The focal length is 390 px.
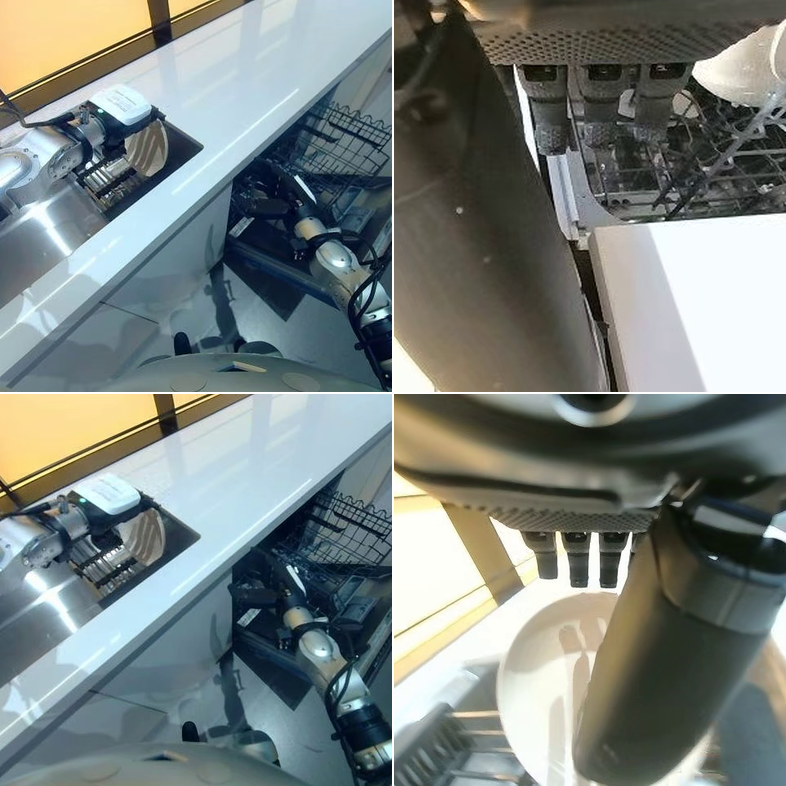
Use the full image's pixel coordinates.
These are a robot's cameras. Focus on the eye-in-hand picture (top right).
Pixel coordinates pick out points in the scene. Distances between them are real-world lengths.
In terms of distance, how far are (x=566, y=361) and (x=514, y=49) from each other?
0.211ft

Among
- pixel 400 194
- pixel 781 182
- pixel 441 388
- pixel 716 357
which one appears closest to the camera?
pixel 400 194

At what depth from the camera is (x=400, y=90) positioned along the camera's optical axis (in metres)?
0.04

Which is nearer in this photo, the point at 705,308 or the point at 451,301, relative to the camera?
the point at 451,301

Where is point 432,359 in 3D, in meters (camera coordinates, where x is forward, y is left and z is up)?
(0.064, 0.027, -0.027)

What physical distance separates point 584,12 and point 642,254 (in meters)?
0.20

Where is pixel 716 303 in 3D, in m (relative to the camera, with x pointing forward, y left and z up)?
(0.237, -0.075, -0.064)

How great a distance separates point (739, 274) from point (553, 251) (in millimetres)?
216

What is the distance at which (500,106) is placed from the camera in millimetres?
57

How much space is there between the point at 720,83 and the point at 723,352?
15.8 centimetres

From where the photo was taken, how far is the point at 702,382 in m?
0.20

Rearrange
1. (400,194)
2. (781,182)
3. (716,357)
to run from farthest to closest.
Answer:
(781,182)
(716,357)
(400,194)

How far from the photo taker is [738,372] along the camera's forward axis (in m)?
0.21

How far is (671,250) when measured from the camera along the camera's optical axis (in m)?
0.25

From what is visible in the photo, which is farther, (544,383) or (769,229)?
(769,229)

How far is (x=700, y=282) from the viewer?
0.799 feet

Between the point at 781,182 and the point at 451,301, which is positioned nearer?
the point at 451,301

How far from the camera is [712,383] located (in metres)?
0.21

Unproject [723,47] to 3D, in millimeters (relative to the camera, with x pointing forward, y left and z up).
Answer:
(87, -28, 31)

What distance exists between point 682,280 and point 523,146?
0.20m

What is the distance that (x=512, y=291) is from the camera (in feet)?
0.20

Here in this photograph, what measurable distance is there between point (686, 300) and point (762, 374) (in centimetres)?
5.4

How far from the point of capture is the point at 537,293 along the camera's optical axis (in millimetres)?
64
